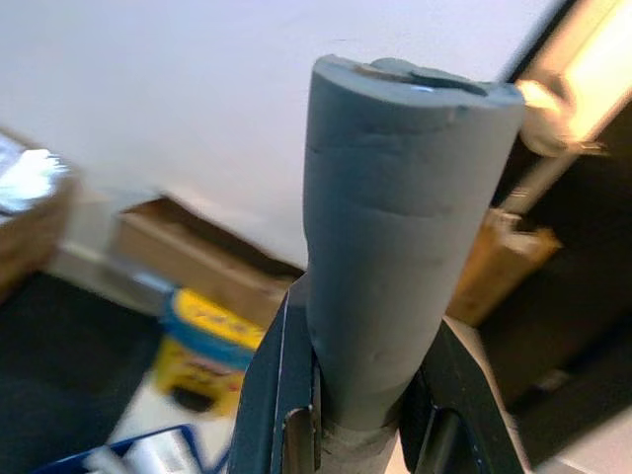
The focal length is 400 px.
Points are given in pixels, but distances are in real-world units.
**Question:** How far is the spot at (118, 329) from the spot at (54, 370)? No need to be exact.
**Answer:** 15 centimetres

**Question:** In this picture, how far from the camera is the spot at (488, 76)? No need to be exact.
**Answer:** 71 centimetres

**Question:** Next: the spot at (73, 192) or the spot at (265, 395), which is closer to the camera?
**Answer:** The spot at (265, 395)

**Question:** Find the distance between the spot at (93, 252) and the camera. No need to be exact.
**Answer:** 92 centimetres

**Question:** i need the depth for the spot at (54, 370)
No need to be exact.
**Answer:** 83 centimetres

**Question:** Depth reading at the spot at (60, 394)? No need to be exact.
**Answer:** 81 centimetres

